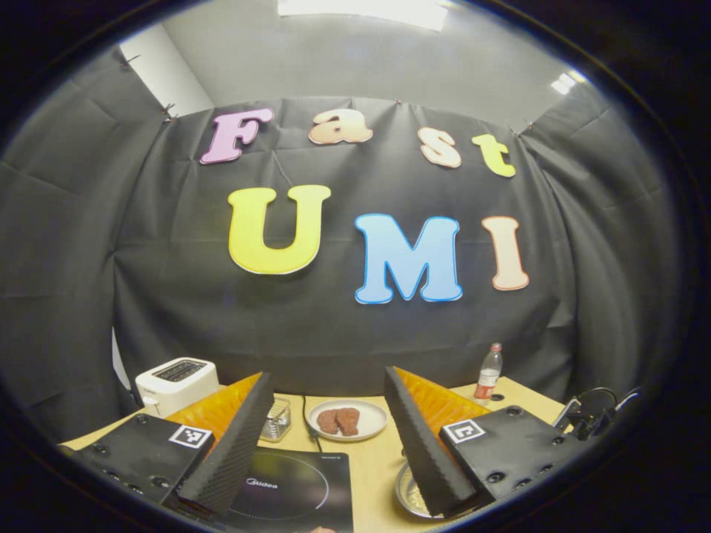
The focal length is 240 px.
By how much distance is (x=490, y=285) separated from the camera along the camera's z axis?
2.594 feet

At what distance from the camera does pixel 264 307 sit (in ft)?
2.262

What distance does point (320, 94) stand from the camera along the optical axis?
1938 mm

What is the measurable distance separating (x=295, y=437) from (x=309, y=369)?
0.944 feet

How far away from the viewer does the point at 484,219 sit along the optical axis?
0.837 m

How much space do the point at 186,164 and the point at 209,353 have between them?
879 mm

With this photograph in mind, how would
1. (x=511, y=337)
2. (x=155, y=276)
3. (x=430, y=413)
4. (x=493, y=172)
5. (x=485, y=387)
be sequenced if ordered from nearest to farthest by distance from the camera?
(x=430, y=413), (x=485, y=387), (x=155, y=276), (x=511, y=337), (x=493, y=172)

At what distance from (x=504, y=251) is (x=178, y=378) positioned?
115.1 cm

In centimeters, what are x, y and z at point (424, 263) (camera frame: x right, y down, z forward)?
(23.2, -1.3, 77.4)

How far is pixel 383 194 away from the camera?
805 millimetres

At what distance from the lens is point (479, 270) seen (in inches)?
31.23

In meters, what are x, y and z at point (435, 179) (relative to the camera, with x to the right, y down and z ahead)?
(0.327, -0.388, 0.849)

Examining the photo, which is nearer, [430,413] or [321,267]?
[430,413]

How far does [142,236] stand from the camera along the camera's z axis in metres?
0.616

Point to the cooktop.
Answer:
(292, 492)

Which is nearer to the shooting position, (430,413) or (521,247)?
(430,413)

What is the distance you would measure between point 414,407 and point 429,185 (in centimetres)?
90.0

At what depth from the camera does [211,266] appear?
0.671 m
